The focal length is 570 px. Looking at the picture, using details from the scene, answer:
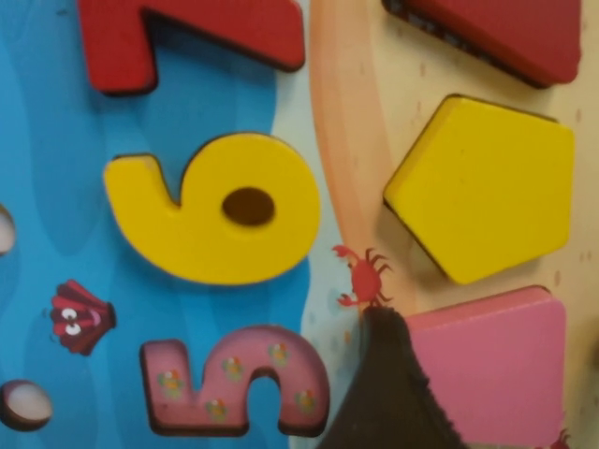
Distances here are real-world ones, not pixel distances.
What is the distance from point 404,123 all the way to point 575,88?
3.3cm

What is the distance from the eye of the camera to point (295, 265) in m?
0.109

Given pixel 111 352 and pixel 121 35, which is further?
pixel 111 352

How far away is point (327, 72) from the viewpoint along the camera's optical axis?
0.107m

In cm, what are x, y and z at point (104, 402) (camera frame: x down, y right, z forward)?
(3.7, -4.2, 12.3)

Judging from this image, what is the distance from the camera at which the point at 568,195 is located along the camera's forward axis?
108mm

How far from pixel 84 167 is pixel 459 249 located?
0.074 metres

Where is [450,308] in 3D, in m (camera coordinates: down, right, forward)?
(0.016, 0.031, 0.119)

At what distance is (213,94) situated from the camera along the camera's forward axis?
10.8cm

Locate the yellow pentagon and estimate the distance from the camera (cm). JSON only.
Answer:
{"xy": [487, 187], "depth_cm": 10.7}

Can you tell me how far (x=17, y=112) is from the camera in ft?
0.356

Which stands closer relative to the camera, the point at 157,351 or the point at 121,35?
the point at 121,35

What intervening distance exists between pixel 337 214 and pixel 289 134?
0.061 ft

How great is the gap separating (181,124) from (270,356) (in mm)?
52

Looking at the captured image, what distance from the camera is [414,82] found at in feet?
0.354

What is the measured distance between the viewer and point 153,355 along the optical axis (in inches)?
4.81

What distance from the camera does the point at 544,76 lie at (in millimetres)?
104
